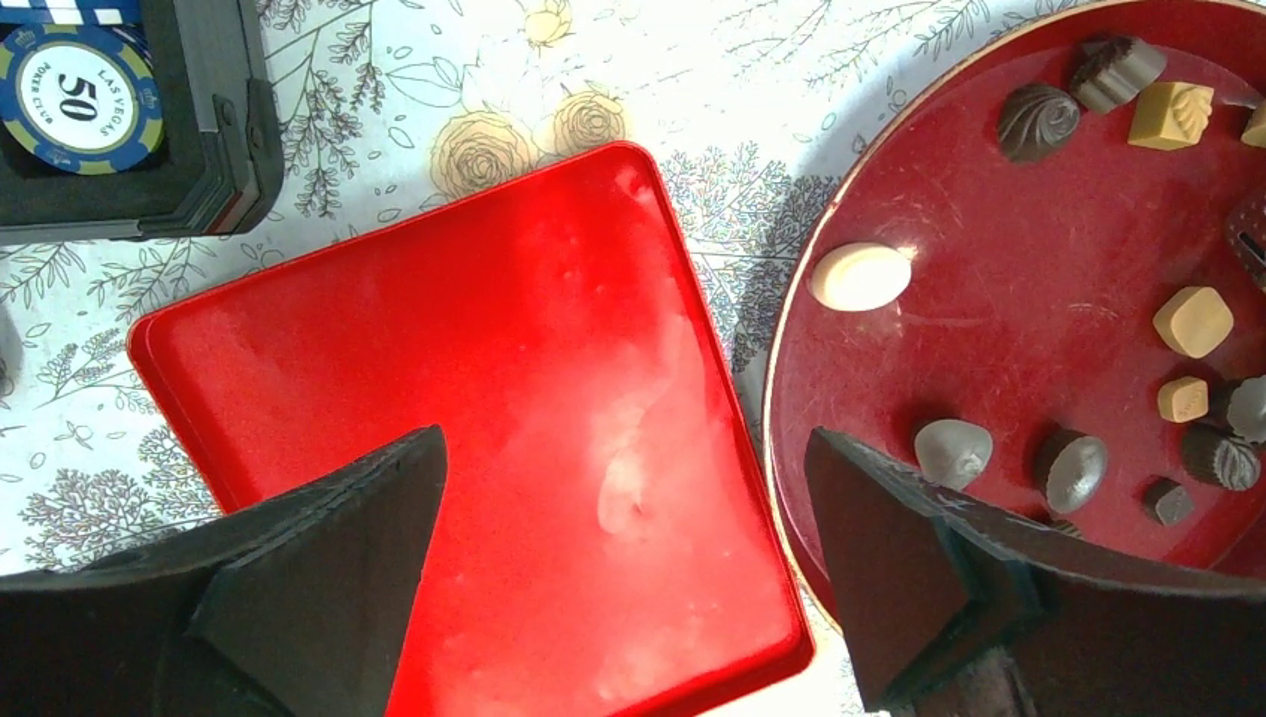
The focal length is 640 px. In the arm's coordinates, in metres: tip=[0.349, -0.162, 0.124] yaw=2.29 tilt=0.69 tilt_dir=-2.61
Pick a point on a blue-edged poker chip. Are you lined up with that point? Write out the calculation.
Blue-edged poker chip: pixel (81, 111)
Going straight down, the gripper lands at: (588, 359)
Error right in the image: about -0.141 m
Error up in the image: about 0.081 m
Image right, in the arm's axes = (cos(yaw), sin(yaw)) = (cos(2.29), sin(2.29)) = (-0.659, 0.752)
Image up, in the arm's axes = (-sin(yaw), cos(yaw)) = (-0.752, -0.659)
Move = error right * image right + error up * image up = -0.141 * (-0.659, 0.752) + 0.081 * (-0.752, -0.659) = (0.032, -0.159) m
Target = tip + move = (0.349, -0.162) + (0.032, -0.159) = (0.381, -0.321) m
Distance to move = sqrt(0.032^2 + (-0.159)^2) = 0.162 m
Lined up (within 0.02 m)? 0.162 >= 0.02, so no
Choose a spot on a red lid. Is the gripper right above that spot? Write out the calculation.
Red lid: pixel (499, 321)
Going straight down, the gripper lands at: (588, 359)
Error right in the image: about -0.034 m
Error up in the image: about 0.015 m
Image right, in the arm's axes = (cos(yaw), sin(yaw)) = (cos(2.29), sin(2.29)) = (-0.659, 0.752)
Image up, in the arm's axes = (-sin(yaw), cos(yaw)) = (-0.752, -0.659)
Move = error right * image right + error up * image up = -0.034 * (-0.659, 0.752) + 0.015 * (-0.752, -0.659) = (0.011, -0.035) m
Target = tip + move = (0.349, -0.162) + (0.011, -0.035) = (0.360, -0.197) m
Distance to move = sqrt(0.011^2 + (-0.035)^2) = 0.037 m
Lined up (within 0.02 m)? 0.037 >= 0.02, so no
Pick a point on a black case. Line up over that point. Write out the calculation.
Black case: pixel (203, 187)
Going straight down, the gripper lands at: (588, 359)
Error right in the image: about -0.111 m
Error up in the image: about 0.061 m
Image right, in the arm's axes = (cos(yaw), sin(yaw)) = (cos(2.29), sin(2.29)) = (-0.659, 0.752)
Image up, in the arm's axes = (-sin(yaw), cos(yaw)) = (-0.752, -0.659)
Move = error right * image right + error up * image up = -0.111 * (-0.659, 0.752) + 0.061 * (-0.752, -0.659) = (0.027, -0.124) m
Target = tip + move = (0.349, -0.162) + (0.027, -0.124) = (0.376, -0.286) m
Distance to move = sqrt(0.027^2 + (-0.124)^2) = 0.127 m
Already lined up (within 0.02 m)? 0.127 >= 0.02, so no
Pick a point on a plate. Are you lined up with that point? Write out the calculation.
Plate: pixel (1053, 245)
Going straight down, the gripper lands at: (588, 359)
Error right in the image: about 0.198 m
Error up in the image: about 0.046 m
Image right, in the arm's axes = (cos(yaw), sin(yaw)) = (cos(2.29), sin(2.29)) = (-0.659, 0.752)
Image up, in the arm's axes = (-sin(yaw), cos(yaw)) = (-0.752, -0.659)
Move = error right * image right + error up * image up = 0.198 * (-0.659, 0.752) + 0.046 * (-0.752, -0.659) = (-0.165, 0.119) m
Target = tip + move = (0.349, -0.162) + (-0.165, 0.119) = (0.184, -0.043) m
Distance to move = sqrt((-0.165)^2 + 0.119^2) = 0.203 m
Lined up (within 0.02 m)? 0.203 >= 0.02, so no
